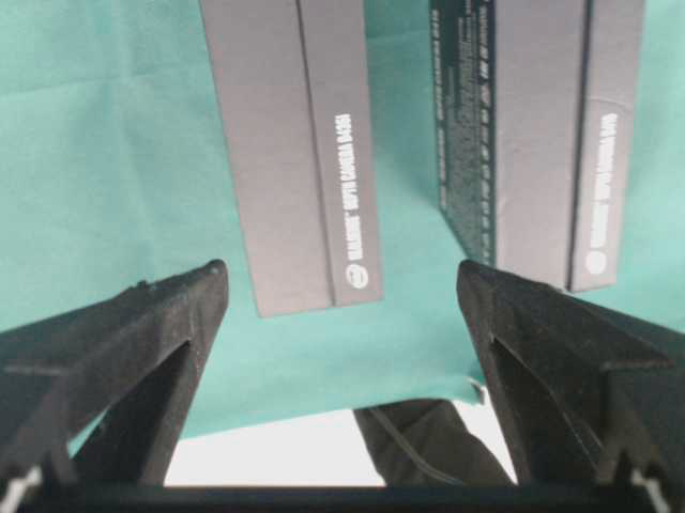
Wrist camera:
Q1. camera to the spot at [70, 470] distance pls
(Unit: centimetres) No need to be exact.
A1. about 9 centimetres

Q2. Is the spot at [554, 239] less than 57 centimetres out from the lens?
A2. yes

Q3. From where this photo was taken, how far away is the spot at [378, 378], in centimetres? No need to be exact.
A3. about 42 centimetres

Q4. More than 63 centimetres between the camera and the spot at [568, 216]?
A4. no

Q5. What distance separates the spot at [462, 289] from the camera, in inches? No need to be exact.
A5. about 6 inches

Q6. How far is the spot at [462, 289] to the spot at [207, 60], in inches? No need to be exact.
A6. about 8 inches

